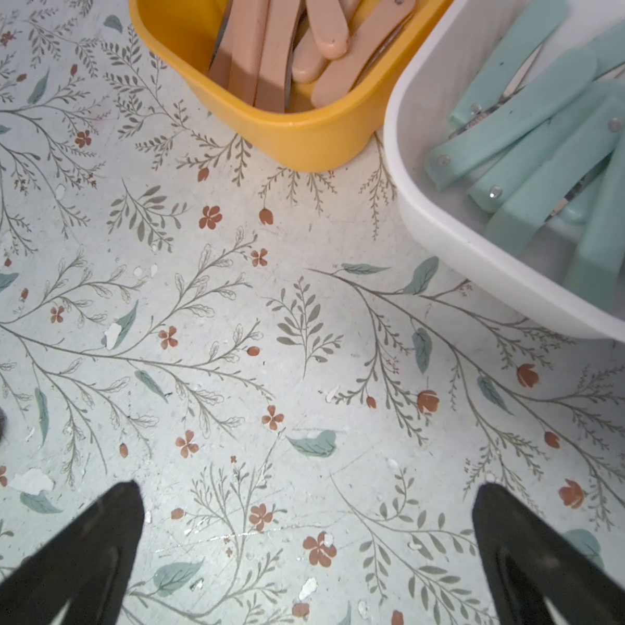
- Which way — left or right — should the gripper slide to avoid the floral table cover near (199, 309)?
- Right.
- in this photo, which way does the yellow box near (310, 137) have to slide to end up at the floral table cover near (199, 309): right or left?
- Left.
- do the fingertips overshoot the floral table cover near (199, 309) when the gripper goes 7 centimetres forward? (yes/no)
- No.
